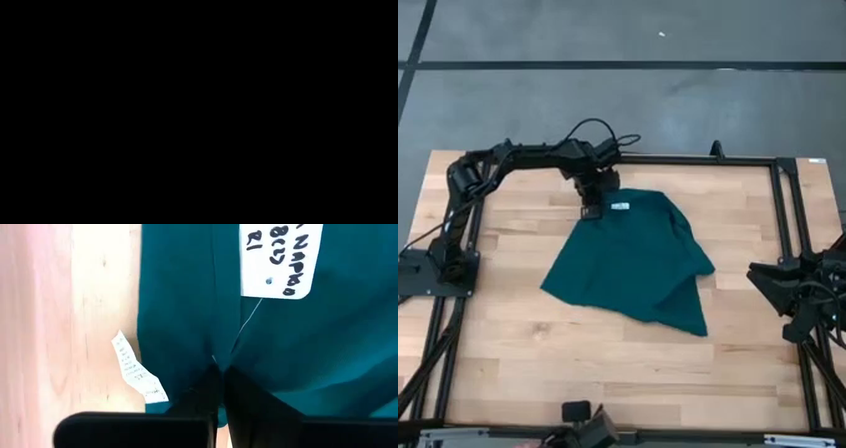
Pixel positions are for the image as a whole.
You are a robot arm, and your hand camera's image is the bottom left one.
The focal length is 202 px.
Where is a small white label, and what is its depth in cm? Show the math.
Pixel: (138, 373)
Edge pixels: (111, 341), (158, 402)
Size in pixels = √((158 - 111)² + (402 - 341)²) = 77 px
Actual size ≈ 4.4 cm
Depth = focal length · actual size / size in pixels = 202 · 4.4 / 77 = 11.5 cm
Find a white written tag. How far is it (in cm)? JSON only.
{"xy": [277, 257], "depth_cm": 9.4}
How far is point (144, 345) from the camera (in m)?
0.109
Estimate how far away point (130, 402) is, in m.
0.120
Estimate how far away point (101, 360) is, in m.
0.116
